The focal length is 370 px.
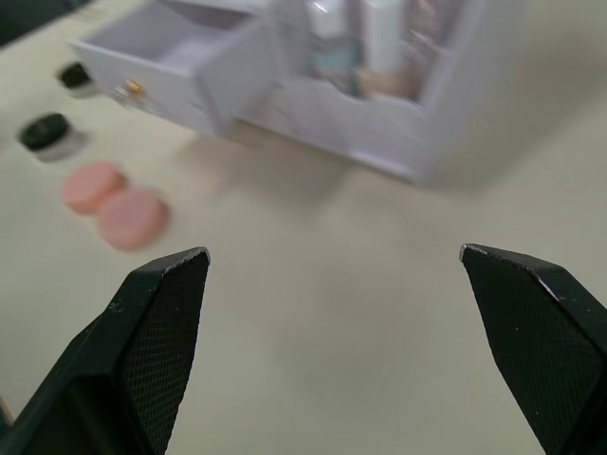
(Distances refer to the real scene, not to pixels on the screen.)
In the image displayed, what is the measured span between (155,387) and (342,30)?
0.25 meters

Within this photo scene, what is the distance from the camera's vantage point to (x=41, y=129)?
1.289ft

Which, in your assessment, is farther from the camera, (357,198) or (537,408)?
(357,198)

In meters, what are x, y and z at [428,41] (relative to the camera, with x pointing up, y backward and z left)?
(0.108, -0.224, -0.075)

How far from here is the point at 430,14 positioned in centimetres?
21.7

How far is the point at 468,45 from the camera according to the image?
23.7 cm

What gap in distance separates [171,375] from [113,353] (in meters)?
0.02

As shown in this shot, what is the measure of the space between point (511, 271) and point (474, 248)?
17 mm

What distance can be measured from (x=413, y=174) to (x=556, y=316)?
21.6 centimetres

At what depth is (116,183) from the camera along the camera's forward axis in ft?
1.11

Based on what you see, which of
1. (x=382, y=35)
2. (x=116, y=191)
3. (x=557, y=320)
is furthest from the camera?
(x=116, y=191)

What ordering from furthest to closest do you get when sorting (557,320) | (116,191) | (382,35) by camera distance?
(116,191)
(382,35)
(557,320)

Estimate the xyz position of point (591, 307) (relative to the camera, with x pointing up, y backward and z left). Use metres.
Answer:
(-0.015, -0.064, -0.050)

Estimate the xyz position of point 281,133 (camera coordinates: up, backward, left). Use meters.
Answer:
(0.079, -0.335, 0.020)

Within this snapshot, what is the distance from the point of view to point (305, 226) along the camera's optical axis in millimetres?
272

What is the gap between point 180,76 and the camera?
0.22 m

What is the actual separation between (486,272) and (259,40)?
22.7 cm

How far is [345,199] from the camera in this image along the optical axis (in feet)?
0.93

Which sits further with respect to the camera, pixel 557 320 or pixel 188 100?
pixel 188 100

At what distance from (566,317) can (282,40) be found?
0.837 feet

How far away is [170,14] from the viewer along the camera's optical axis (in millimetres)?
316

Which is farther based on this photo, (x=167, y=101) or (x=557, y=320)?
(x=167, y=101)

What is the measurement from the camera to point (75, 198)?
0.33 m
